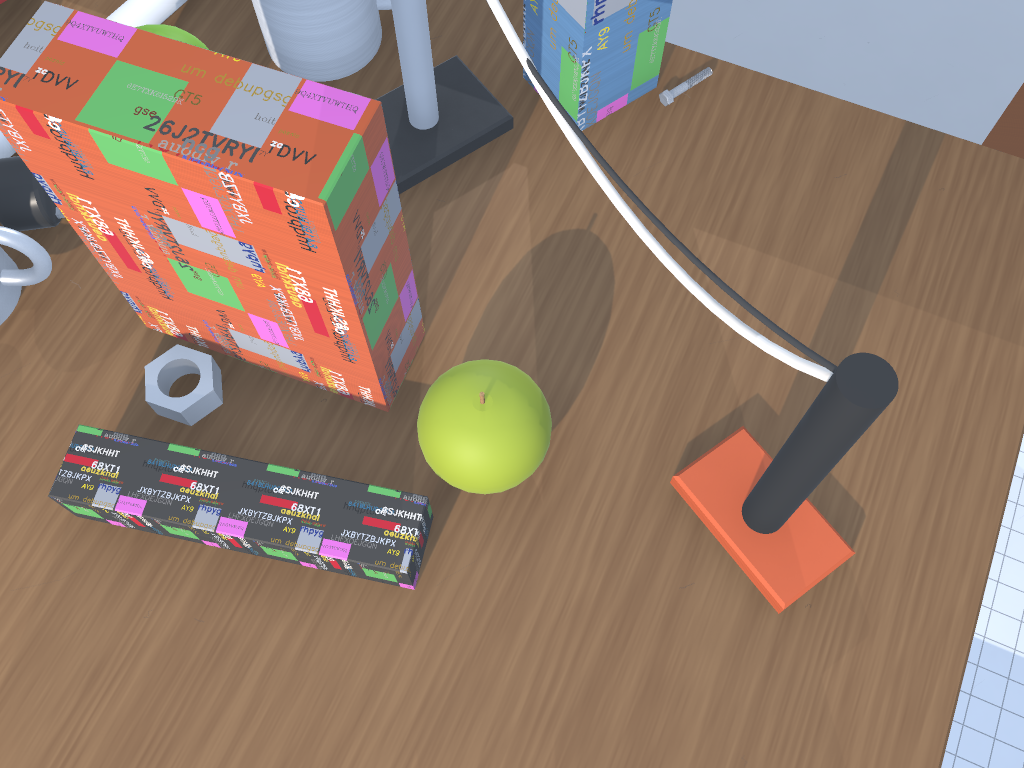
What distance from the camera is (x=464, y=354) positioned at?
58.7cm

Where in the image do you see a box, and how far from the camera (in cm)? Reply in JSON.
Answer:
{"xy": [245, 505], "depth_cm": 50.8}

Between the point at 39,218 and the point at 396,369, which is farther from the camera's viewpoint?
the point at 39,218

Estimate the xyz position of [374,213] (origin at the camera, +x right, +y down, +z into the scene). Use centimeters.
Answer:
(-6.2, -7.7, 43.8)

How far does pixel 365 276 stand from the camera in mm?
454

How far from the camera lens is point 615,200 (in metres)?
0.465

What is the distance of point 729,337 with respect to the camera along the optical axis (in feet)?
1.937

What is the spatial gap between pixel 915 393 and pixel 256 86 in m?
0.406

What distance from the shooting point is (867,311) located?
0.597 meters

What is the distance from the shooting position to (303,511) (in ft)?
1.661

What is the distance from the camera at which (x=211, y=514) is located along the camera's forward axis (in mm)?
506

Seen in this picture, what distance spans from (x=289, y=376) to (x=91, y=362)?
0.400ft

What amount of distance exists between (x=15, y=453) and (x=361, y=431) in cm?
20.0

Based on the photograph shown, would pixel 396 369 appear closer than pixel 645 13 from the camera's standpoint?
Yes

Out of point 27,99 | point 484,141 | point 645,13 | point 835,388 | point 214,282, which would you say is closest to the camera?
point 835,388

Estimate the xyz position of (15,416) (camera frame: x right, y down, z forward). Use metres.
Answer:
(-0.293, 0.019, 0.572)

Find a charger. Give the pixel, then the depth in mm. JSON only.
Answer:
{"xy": [24, 198], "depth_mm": 592}

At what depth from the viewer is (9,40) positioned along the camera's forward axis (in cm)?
69.3

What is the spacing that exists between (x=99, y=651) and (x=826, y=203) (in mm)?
510
